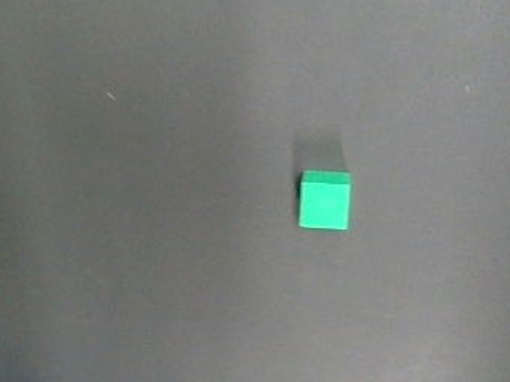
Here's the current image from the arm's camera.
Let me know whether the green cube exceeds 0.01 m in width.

Yep.

